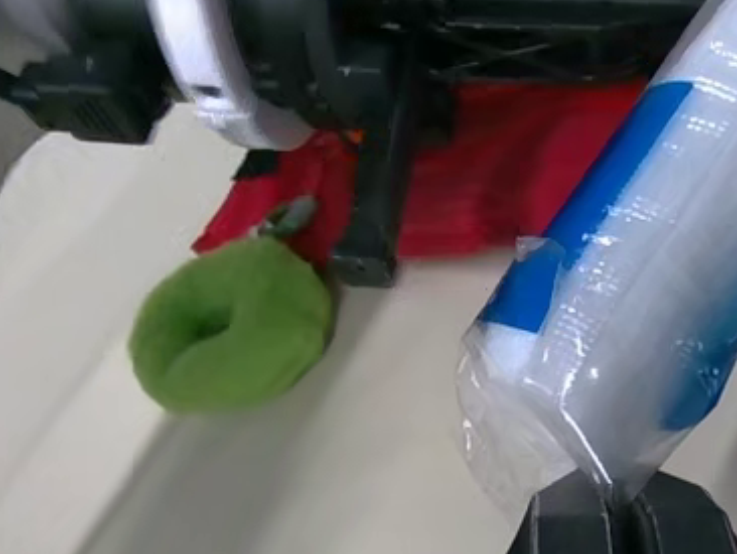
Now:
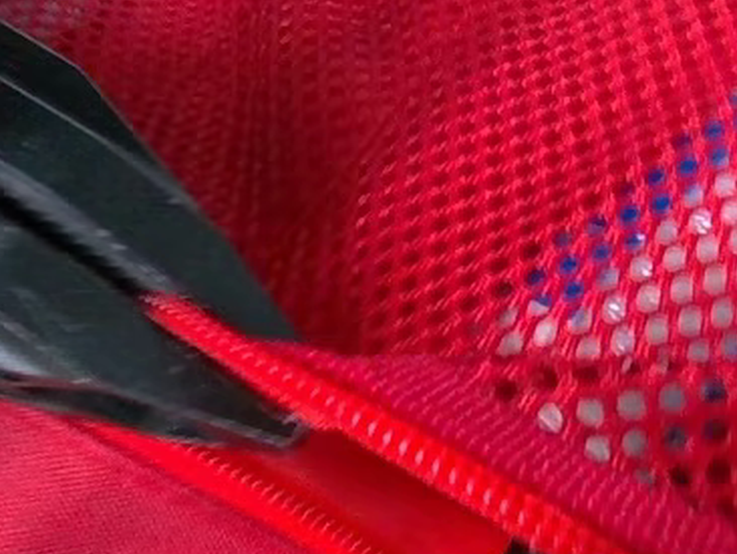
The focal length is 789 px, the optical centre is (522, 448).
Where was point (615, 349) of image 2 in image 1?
moved
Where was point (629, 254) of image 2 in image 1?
moved
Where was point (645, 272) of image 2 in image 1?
moved
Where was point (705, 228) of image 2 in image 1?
moved
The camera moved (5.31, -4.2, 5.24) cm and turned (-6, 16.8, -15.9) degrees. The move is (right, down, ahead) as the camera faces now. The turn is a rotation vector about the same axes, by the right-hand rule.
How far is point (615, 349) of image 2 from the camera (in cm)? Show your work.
Same point in image 1: it moved, so can't triangulate
Estimated depth ~ 9.2 cm
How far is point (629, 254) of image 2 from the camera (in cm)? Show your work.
Same point in image 1: it moved, so can't triangulate
Estimated depth ~ 9.9 cm
